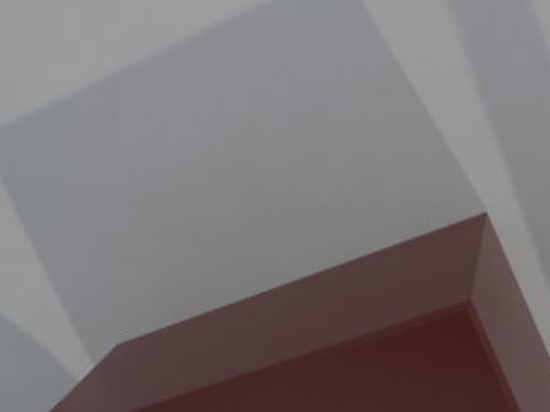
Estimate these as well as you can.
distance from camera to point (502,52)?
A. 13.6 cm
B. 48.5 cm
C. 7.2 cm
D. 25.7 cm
A
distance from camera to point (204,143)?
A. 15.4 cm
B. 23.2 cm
A
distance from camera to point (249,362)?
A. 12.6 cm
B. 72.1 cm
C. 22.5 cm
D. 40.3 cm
A
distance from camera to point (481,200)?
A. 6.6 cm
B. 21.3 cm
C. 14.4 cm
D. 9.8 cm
C
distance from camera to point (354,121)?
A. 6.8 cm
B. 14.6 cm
B
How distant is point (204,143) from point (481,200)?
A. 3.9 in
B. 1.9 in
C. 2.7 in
B
